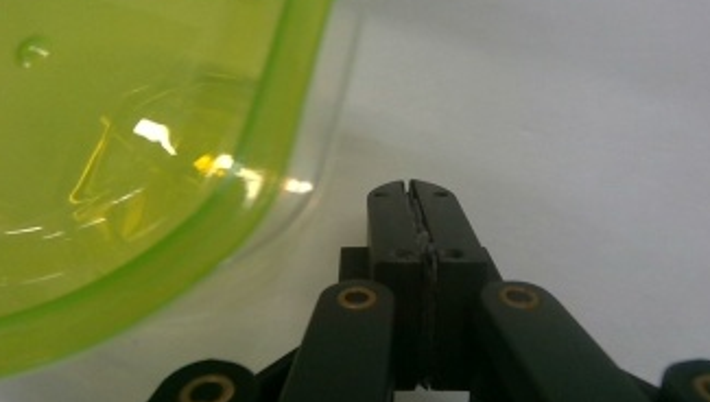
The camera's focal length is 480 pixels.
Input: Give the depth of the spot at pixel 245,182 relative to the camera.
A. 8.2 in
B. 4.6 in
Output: B
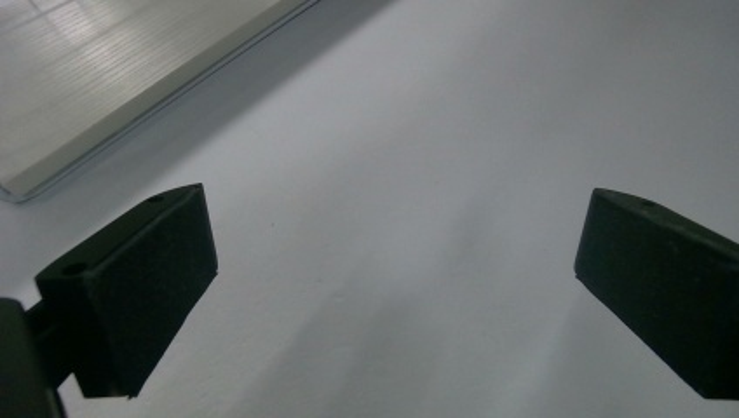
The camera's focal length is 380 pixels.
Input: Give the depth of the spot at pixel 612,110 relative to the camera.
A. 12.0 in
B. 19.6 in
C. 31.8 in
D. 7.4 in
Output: D
